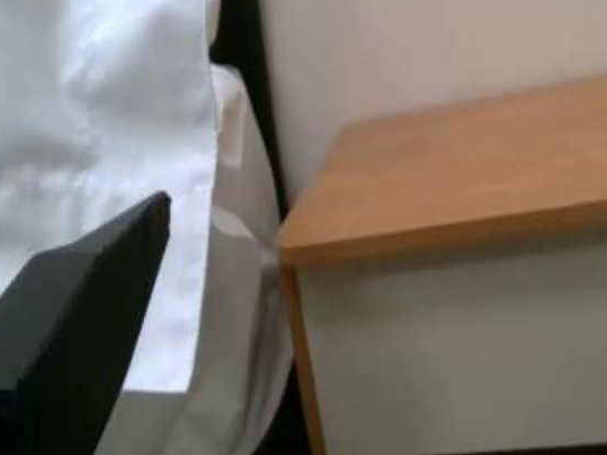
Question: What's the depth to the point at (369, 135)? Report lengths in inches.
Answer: About 25.2in from the camera.

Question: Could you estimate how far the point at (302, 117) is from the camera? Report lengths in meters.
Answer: Approximately 0.731m.

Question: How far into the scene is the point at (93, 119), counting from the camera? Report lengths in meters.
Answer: Roughly 0.169m.

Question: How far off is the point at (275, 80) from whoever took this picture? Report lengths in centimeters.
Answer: The camera is 72.5cm from the point at (275, 80).

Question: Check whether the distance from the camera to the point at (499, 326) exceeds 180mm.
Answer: yes

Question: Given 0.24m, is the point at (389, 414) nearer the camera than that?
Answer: no

